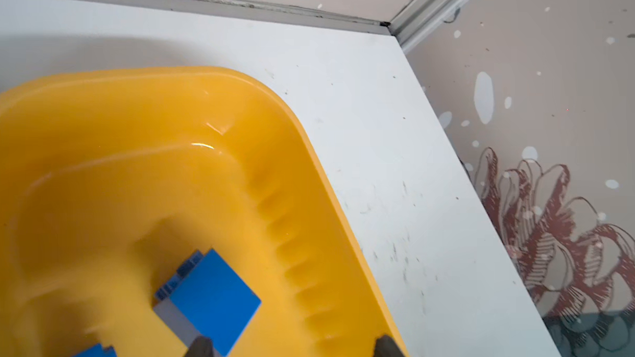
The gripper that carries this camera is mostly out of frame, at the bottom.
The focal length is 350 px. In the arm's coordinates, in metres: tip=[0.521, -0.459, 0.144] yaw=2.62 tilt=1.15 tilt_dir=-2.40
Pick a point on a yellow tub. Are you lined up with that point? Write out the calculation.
Yellow tub: at (117, 128)
Going straight down, the gripper lands at: (288, 354)
Gap right in the image ≈ -0.051 m
Gap up in the image ≈ 0.105 m
Image right, in the arm's axes = (cos(yaw), sin(yaw)) = (cos(2.62), sin(2.62)) = (-0.867, 0.498)
Image up, in the arm's axes = (-sin(yaw), cos(yaw)) = (-0.498, -0.867)
Move = gap right * image right + gap up * image up = -0.051 * (-0.867, 0.498) + 0.105 * (-0.498, -0.867) = (-0.008, -0.116) m
Target = tip + move = (0.521, -0.459) + (-0.008, -0.116) = (0.513, -0.575) m
Distance to move = sqrt((-0.008)^2 + (-0.116)^2) = 0.116 m
Lined up (within 0.02 m)? 0.116 >= 0.02, so no
